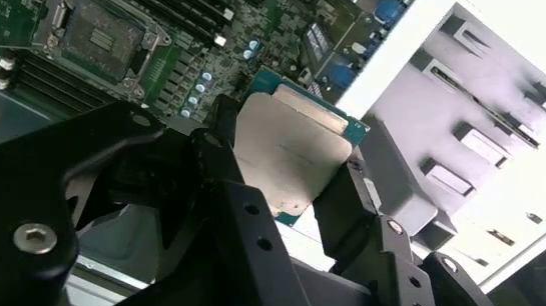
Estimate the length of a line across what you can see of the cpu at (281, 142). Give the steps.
Physical size ~ 4.3 cm
Endpoints: (239, 111), (330, 179)
Size in pixels = sqrt((330 - 239)**2 + (179 - 111)**2) = 114 px
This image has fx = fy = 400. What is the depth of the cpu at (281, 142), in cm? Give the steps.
Distance from the camera = focal length * physical size / size in pixels = 400 * 4.3 / 114 = 15.1 cm
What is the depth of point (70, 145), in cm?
8.3
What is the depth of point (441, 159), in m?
0.403
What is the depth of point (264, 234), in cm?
8.0
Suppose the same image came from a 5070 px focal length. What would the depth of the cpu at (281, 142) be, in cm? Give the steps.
Distance from the camera = focal length * physical size / size in pixels = 5070 * 4.3 / 114 = 191.2 cm
